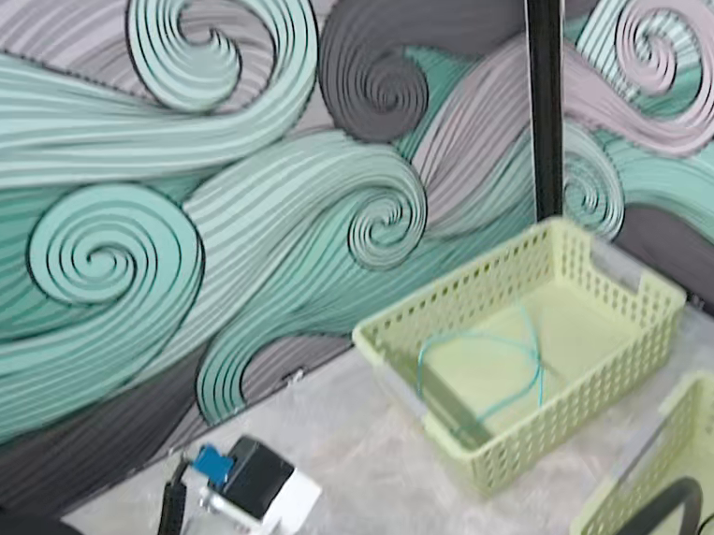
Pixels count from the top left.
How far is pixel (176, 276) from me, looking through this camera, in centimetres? I'd estimate 68 centimetres.
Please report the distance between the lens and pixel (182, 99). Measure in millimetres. 619 millimetres or so.
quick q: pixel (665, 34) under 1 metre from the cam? yes
